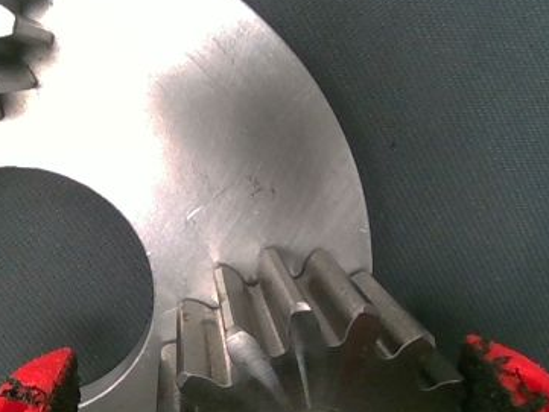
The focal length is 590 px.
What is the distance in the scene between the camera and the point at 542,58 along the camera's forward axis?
0.409 feet

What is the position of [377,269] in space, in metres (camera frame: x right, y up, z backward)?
(0.022, -0.014, -0.127)

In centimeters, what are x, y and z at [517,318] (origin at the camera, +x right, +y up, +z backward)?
(5.4, -2.5, -13.6)

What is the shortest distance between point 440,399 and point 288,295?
0.028 m

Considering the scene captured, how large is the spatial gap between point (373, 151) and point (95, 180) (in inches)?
2.20

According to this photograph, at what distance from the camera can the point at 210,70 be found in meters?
0.106

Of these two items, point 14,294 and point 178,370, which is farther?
point 14,294

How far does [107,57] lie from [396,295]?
7.7 centimetres

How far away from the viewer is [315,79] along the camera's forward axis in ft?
0.381

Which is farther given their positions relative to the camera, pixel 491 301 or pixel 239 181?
pixel 491 301

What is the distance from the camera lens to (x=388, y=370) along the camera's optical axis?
0.290 feet

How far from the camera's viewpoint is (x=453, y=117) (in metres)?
0.124

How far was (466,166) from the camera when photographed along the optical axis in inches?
4.97

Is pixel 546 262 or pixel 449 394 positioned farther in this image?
pixel 546 262

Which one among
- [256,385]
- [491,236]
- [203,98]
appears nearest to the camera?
[256,385]

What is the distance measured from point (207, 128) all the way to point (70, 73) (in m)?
0.026

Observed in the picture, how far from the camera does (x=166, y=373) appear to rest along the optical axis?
9.3 cm

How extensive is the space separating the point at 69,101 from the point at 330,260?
5.7 centimetres

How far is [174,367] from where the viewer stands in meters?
0.094

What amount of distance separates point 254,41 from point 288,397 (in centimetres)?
6.2

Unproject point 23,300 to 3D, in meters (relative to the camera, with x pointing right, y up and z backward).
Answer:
(-0.051, -0.019, -0.114)

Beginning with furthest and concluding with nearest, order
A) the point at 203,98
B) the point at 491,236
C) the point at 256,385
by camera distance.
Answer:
1. the point at 491,236
2. the point at 203,98
3. the point at 256,385

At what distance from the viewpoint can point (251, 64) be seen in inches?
4.22
